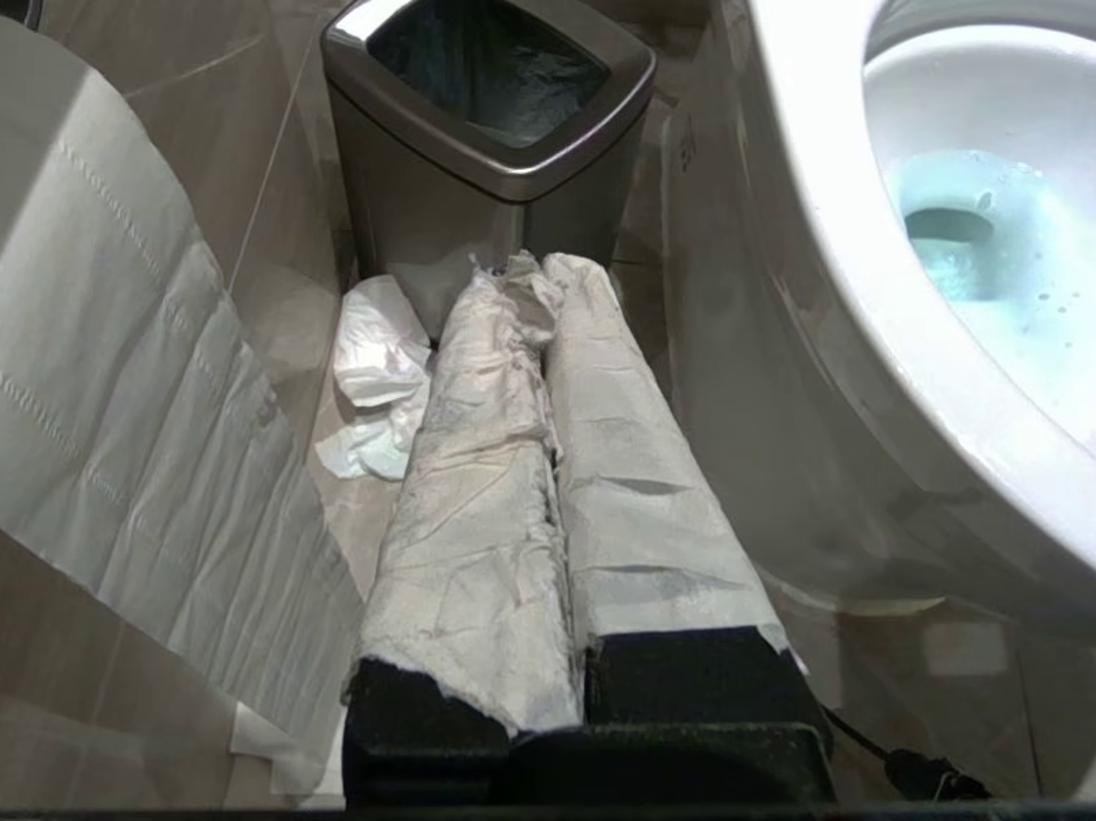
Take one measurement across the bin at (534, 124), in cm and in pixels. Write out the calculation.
Real size ~ 25.6 cm
Endpoints: (341, 158), (650, 104)
Size in the image = sqrt((650 - 341)**2 + (158 - 104)**2) = 314 px
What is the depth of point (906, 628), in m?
0.722
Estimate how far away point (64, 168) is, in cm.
21.6
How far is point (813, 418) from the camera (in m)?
0.477
